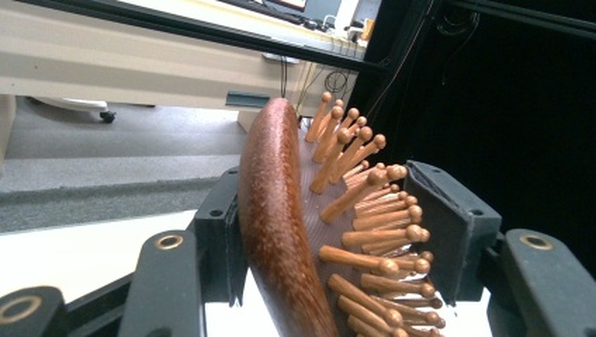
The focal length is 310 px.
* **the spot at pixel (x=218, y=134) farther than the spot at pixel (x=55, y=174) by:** 66.4 cm.
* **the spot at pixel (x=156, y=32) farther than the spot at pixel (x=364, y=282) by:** 97.2 cm.
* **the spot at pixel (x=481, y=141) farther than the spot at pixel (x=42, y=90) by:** 18.2 cm.
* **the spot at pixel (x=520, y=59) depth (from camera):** 105.2 cm.
